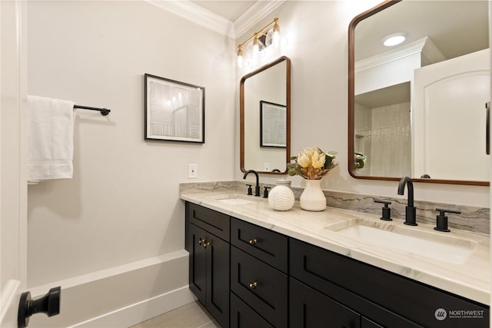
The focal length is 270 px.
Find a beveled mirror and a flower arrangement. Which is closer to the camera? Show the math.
Beveled mirror: pixel (267, 117), depth ≈ 196.5 cm
Flower arrangement: pixel (312, 164), depth ≈ 139.5 cm
Depths: 139.5 < 196.5
Closer: flower arrangement
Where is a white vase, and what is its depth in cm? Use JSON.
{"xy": [313, 197], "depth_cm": 141.4}
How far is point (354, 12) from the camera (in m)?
1.43
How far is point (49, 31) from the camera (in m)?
1.51
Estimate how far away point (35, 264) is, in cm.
147.9
